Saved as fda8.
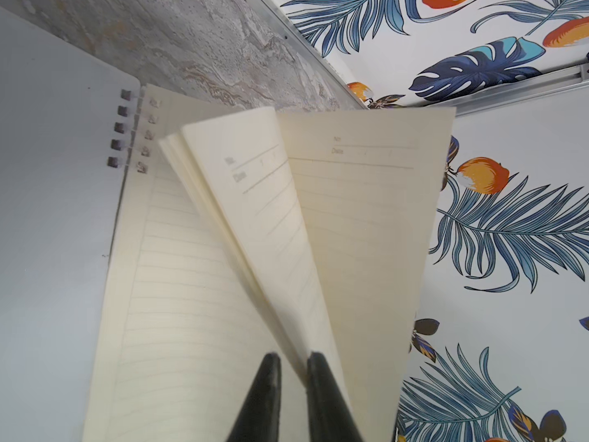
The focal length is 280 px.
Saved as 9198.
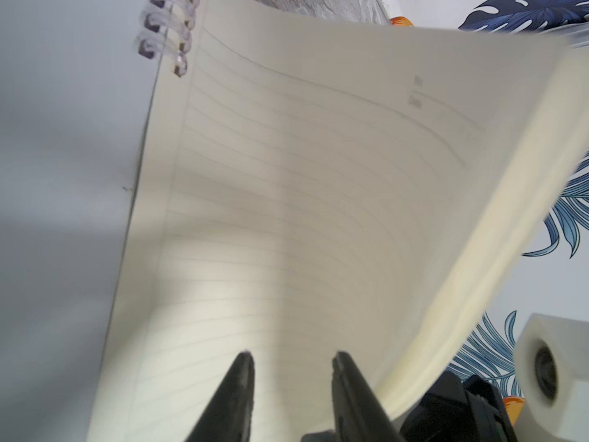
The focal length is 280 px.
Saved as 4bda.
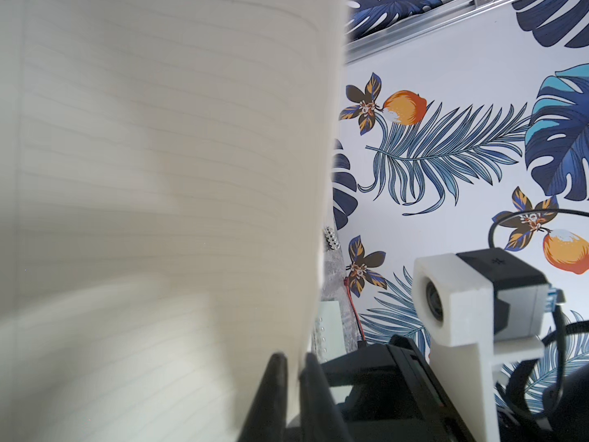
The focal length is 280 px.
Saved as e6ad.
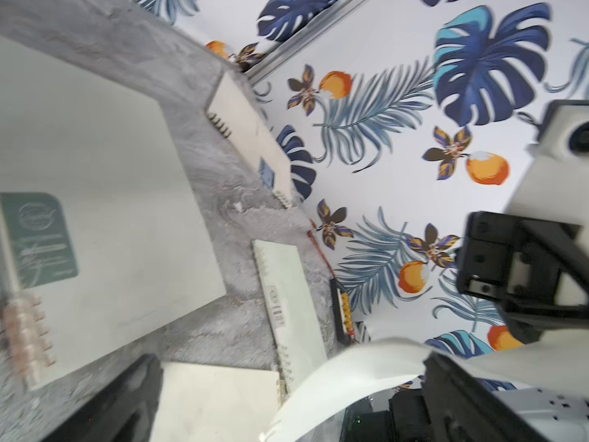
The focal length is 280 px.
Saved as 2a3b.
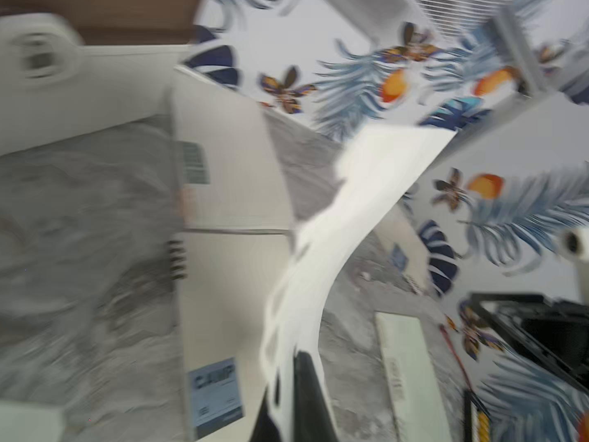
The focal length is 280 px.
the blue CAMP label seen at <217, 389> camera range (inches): 11.7
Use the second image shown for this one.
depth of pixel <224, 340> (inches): 5.3
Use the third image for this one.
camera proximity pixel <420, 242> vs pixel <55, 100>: pixel <55, 100>
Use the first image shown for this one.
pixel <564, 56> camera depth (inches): 18.0
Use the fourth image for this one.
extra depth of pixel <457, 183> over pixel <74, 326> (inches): 17.7
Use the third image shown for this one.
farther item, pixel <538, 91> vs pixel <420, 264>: pixel <538, 91>
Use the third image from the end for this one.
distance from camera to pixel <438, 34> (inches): 22.2
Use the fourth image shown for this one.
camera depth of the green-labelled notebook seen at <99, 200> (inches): 10.2
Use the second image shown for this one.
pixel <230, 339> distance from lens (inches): 5.3
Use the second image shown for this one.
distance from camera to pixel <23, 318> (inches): 3.0
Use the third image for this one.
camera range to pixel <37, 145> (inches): 3.5
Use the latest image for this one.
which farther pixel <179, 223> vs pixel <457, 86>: pixel <457, 86>
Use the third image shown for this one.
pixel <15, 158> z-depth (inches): 3.3
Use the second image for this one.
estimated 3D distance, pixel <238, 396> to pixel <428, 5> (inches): 22.2
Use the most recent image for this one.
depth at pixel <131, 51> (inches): 9.8
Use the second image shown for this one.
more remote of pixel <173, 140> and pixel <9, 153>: pixel <173, 140>
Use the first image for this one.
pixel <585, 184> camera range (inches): 19.0
